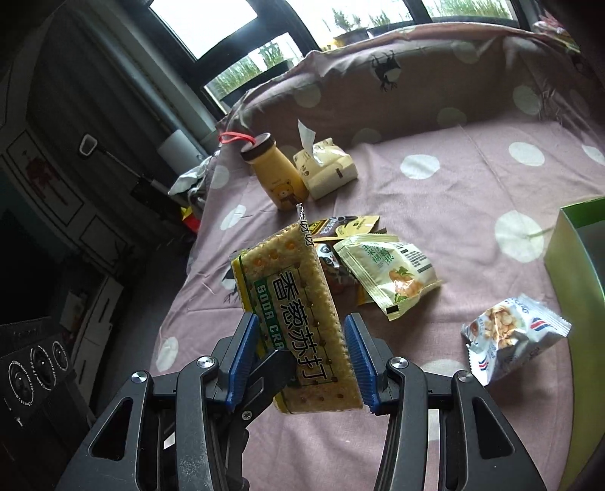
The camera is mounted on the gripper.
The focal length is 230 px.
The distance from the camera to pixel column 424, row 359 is 16.7 centimetres.
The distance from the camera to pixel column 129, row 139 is 97.7 centimetres.
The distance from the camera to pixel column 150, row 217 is 164.8 centimetres.
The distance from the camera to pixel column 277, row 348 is 11.5 centimetres.
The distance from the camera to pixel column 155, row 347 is 36.4 centimetres.
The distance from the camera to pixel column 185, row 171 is 97.8 centimetres.
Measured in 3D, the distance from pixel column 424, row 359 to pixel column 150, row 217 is 206.4 centimetres.
